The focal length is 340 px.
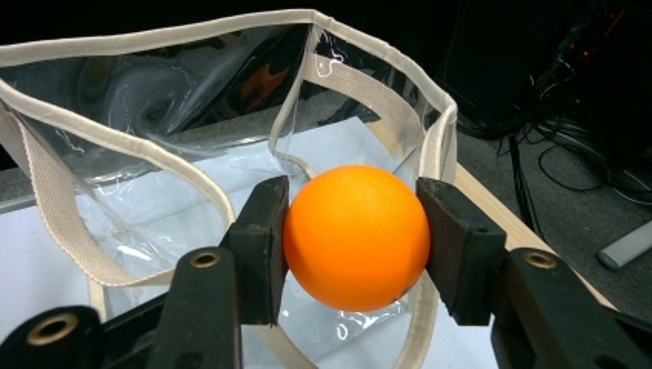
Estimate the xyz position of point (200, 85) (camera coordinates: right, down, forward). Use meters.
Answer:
(-0.101, -0.080, 0.269)

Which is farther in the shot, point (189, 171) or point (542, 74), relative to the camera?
point (542, 74)

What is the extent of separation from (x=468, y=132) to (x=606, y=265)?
718mm

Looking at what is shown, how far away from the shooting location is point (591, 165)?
57.33 inches

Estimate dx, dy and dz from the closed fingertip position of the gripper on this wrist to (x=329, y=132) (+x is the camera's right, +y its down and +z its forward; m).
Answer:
(-0.003, -0.078, 0.356)

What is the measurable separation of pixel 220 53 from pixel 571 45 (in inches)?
67.19

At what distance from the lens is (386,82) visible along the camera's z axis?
274 mm

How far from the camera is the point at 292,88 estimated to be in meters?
0.329

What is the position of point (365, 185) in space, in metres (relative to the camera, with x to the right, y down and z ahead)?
(0.011, 0.000, 0.090)

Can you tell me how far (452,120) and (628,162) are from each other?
1576 mm

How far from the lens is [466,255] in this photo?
0.073 metres

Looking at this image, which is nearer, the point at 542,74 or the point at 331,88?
the point at 331,88

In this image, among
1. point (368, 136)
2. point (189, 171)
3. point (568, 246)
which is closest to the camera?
point (189, 171)

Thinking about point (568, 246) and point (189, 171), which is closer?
point (189, 171)

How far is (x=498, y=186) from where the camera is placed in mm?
1337

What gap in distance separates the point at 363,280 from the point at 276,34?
0.254 m

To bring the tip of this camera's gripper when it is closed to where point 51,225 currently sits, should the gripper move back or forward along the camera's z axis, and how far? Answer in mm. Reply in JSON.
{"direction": "forward", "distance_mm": 62}

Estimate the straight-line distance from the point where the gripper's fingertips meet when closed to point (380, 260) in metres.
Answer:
0.034

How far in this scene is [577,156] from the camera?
149.2cm

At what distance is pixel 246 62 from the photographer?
0.281m

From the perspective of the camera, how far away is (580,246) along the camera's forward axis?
3.804 ft

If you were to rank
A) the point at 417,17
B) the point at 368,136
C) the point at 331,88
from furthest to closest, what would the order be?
the point at 417,17, the point at 368,136, the point at 331,88

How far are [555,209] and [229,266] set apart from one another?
4.927ft

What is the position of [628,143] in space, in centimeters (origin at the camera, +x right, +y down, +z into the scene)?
(115.4, -15.4, 126.6)

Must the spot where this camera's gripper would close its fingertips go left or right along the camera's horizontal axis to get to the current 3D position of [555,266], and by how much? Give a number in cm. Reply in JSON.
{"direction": "right", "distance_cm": 3.7}

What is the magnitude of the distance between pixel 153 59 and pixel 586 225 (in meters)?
1.495

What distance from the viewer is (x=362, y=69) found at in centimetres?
29.2
